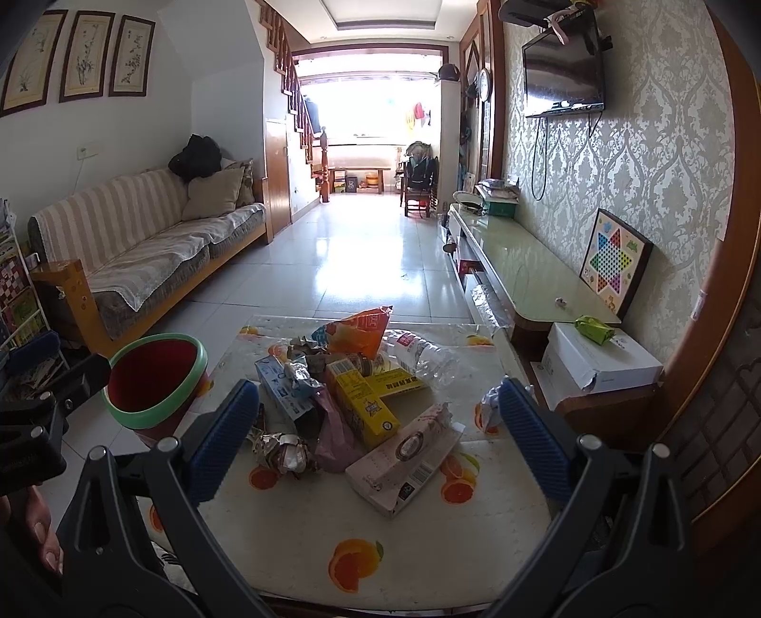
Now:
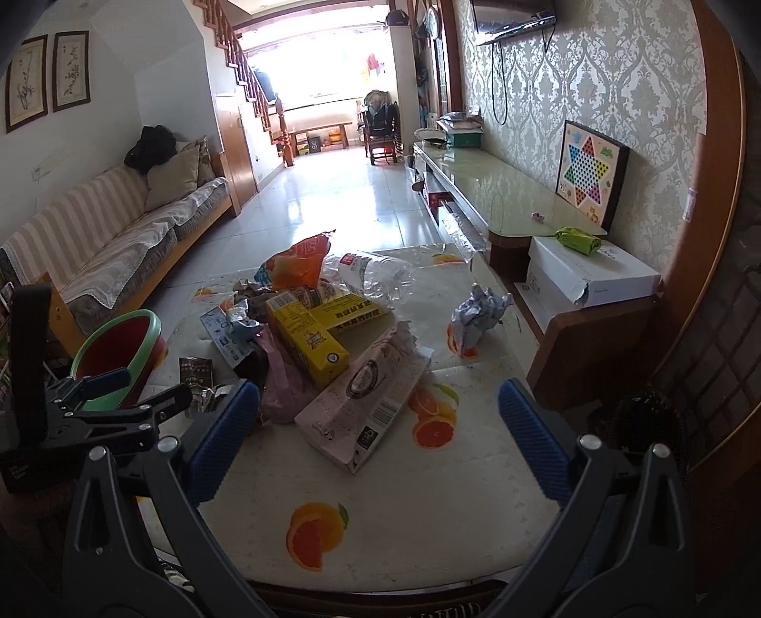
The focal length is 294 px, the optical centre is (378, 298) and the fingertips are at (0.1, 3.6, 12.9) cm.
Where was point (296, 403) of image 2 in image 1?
[348, 457]
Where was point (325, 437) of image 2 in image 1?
[374, 488]
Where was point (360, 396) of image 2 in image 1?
[407, 459]
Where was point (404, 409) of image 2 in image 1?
[436, 471]
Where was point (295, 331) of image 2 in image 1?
[355, 397]
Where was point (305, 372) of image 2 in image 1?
[357, 432]
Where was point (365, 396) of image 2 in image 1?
[410, 459]
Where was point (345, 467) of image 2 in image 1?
[387, 513]
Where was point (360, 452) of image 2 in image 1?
[399, 502]
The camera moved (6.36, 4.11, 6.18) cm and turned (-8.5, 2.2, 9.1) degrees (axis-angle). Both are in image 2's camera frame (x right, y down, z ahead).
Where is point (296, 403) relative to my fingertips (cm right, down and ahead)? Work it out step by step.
In image 1: (348, 457)
Lens distortion: too large to triangulate
Depth by eye ≈ 28.4 cm
Right of the camera ≈ -8.6 cm
Down from the camera ≈ 11.1 cm
From the fingertips = (right, down, depth) - fingertips = (-8.6, 11.1, 28.4) - (0.1, 3.6, 12.9) = (-8.7, 7.5, 15.5) cm
Would the fingertips close on that exact spot? no
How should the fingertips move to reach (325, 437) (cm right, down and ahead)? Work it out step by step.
In image 1: (374, 488)
Lens distortion: too large to triangulate
Depth by eye ≈ 24.6 cm
Right of the camera ≈ -4.9 cm
Down from the camera ≈ 12.9 cm
From the fingertips = (right, down, depth) - fingertips = (-4.9, 12.9, 24.6) - (0.1, 3.6, 12.9) = (-5.0, 9.3, 11.7) cm
Would the fingertips close on that exact spot? no
